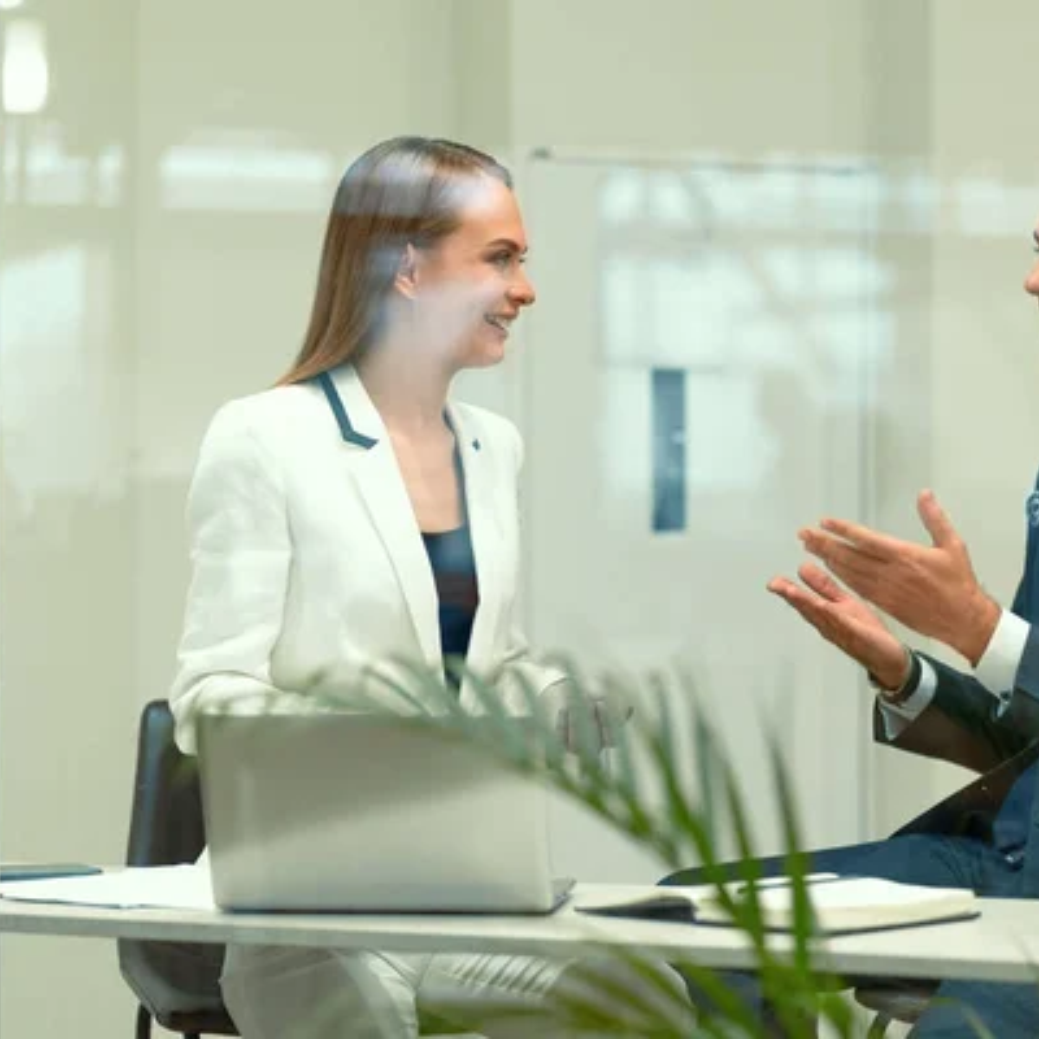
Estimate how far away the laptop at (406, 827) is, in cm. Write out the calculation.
Endpoints: (203, 813), (547, 813)
Physical size ≈ 35.3 cm
Apparent size = 547 - 203 = 344 px
Focal length ≈ 4620 px
Depth = focal length * physical size / apparent size = 4620 * 35.3 / 344 = 474.1 cm
